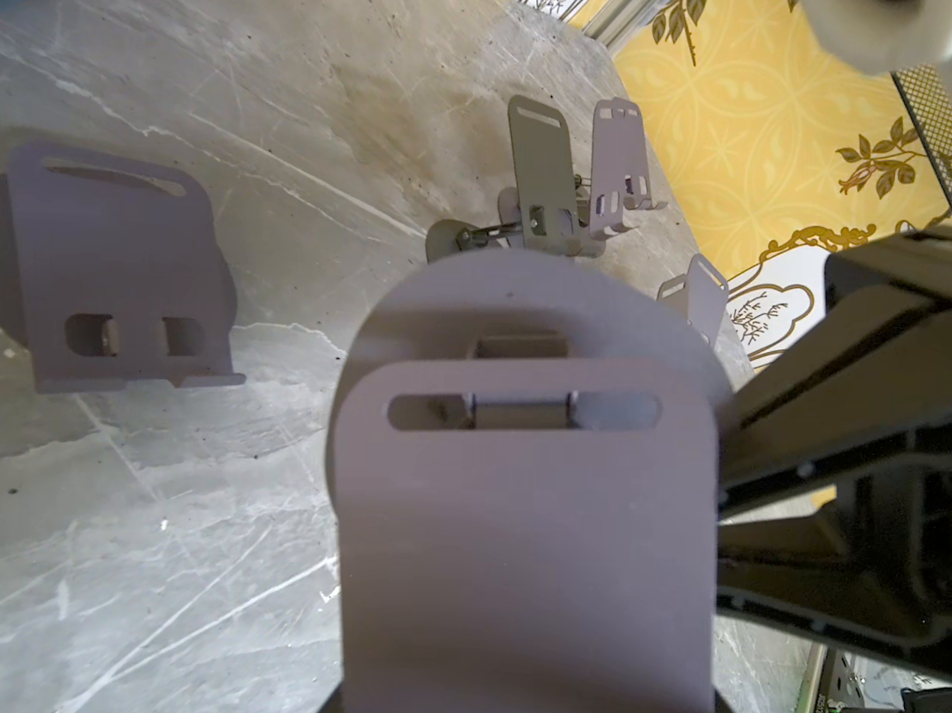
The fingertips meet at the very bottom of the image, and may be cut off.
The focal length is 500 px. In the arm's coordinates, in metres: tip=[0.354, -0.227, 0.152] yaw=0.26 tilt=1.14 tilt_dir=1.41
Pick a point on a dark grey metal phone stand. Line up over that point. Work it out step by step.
Dark grey metal phone stand: at (561, 213)
Going straight down, the gripper lands at: (513, 707)
Gap right in the picture ≈ 0.090 m
Gap up in the picture ≈ 0.249 m
Picture right, in the arm's axes = (cos(yaw), sin(yaw)) = (cos(0.26), sin(0.26)) = (0.966, 0.257)
Picture up, in the arm's axes = (-sin(yaw), cos(yaw)) = (-0.257, 0.966)
Move = gap right × picture right + gap up × picture up = 0.090 × (0.966, 0.257) + 0.249 × (-0.257, 0.966) = (0.023, 0.264) m
New position = tip + move = (0.354, -0.227) + (0.023, 0.264) = (0.377, 0.037) m
Distance to move = √(0.023² + 0.264²) = 0.265 m
Lined up before the move (within 0.02 m)? 0.265 ≥ 0.02, so no
